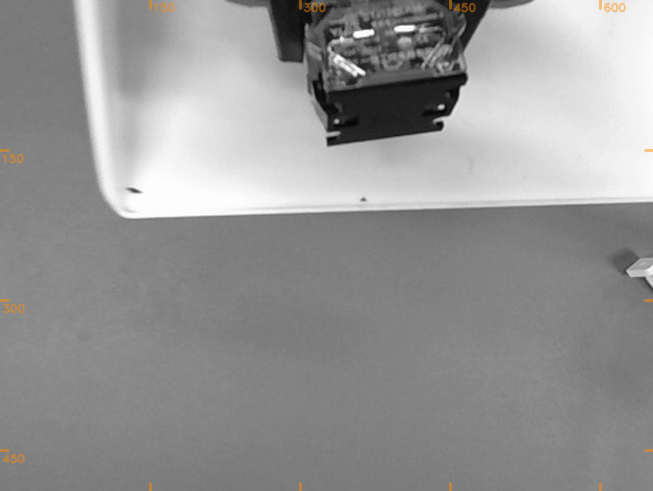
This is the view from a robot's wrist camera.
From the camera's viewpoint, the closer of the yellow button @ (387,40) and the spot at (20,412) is the yellow button @ (387,40).
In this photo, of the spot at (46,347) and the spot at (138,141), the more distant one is the spot at (46,347).
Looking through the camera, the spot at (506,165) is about 24.1 centimetres away.
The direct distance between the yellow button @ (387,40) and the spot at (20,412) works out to 38.4 centimetres.
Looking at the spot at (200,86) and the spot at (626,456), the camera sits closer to the spot at (200,86).
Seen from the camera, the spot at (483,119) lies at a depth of 24.0 centimetres.
